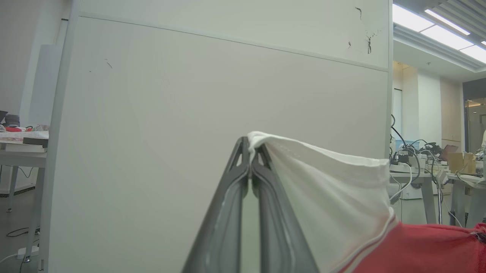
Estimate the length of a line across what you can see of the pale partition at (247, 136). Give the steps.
Actual size ~ 124.9 cm
Edges: (59, 136), (386, 136)
Size in pixels = 386 - 59 = 327 px
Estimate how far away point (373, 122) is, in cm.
81.0
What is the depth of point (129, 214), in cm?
57.8
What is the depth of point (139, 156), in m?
0.593
